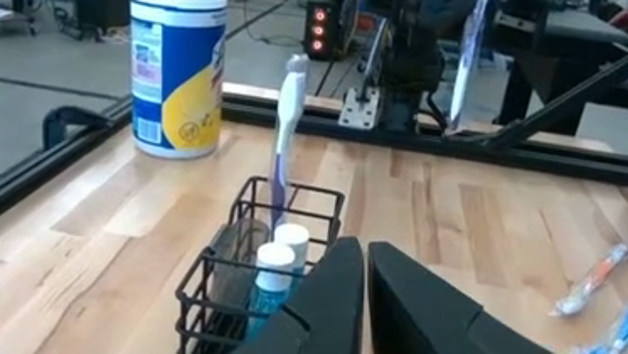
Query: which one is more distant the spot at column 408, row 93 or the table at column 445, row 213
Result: The spot at column 408, row 93.
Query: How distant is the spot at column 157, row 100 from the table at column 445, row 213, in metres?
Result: Approximately 0.286 metres.
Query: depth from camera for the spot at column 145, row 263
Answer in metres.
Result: Approximately 0.400 metres.
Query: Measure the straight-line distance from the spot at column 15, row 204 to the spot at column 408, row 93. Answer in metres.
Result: Approximately 0.401 metres.
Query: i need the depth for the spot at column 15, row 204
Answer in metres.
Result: Approximately 0.454 metres.
